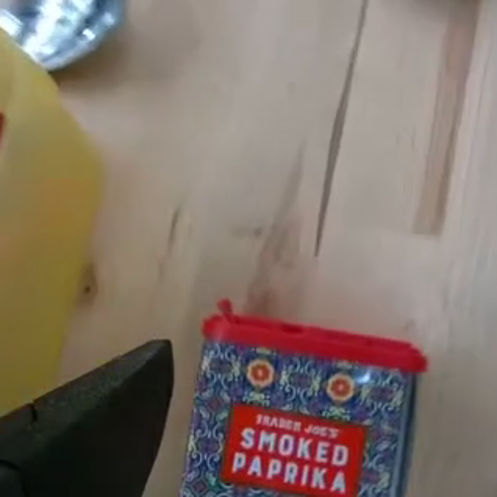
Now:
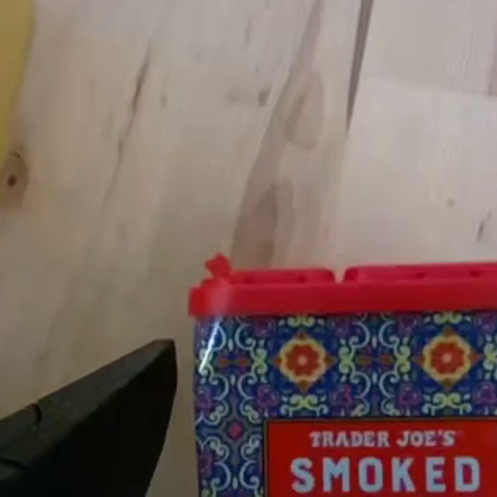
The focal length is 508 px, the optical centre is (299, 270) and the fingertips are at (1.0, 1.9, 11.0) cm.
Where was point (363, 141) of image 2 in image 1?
[327, 264]
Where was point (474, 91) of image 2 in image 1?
[403, 233]
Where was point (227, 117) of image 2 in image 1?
[233, 246]
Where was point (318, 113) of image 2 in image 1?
[295, 244]
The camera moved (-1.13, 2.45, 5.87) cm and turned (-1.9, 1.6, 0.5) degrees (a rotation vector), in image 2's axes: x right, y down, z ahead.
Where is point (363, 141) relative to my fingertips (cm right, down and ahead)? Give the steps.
Same point in image 1: (327, 264)
Lens distortion: small
Corrected for the turn = (327, 264) rotated by (1.9, -1.6, -0.5) degrees = (313, 247)
Disparity in y = 247 - 141 = 106 px
Pixels from centre = 247 - 270 = -23 px
Depth = (focal length · move down - pixels from centre · move ahead) / disparity = (508 · 2.45 - (-23) · 5.87) / 106 = (1244.6 - (-135.01)) / 106 = 1379.61 / 106 = 13.0 cm
Right of the camera = (x - centre x) · depth / focal length = (363 - 299) · 13.0 / 508 = 1.6 cm
Down from the camera = (y - centre y) · depth / focal length = (141 - 270) · 13.0 / 508 = -3.3 cm
From the fingertips = (right, down, depth) - fingertips = (1.6, -3.3, 13.0) - (1.0, 1.9, 11.0) = (0.6, -5.2, 2.0) cm
Would the fingertips close on that exact spot? no
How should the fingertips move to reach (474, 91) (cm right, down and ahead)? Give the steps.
Same point in image 1: (403, 233)
Lens distortion: small
Corrected for the turn = (403, 233) rotated by (1.9, -1.6, -0.5) degrees = (388, 215)
Disparity in y = 215 - 91 = 124 px
Pixels from centre = 215 - 270 = -55 px
Depth = (focal length · move down - pixels from centre · move ahead) / disparity = (508 · 2.45 - (-55) · 5.87) / 124 = (1244.6 - (-322.85)) / 124 = 1567.45 / 124 = 12.6 cm
Right of the camera = (x - centre x) · depth / focal length = (474 - 299) · 12.6 / 508 = 4.3 cm
Down from the camera = (y - centre y) · depth / focal length = (91 - 270) · 12.6 / 508 = -4.4 cm
From the fingertips = (right, down, depth) - fingertips = (4.3, -4.4, 12.6) - (1.0, 1.9, 11.0) = (3.3, -6.3, 1.6) cm
Would the fingertips close on that exact spot? no
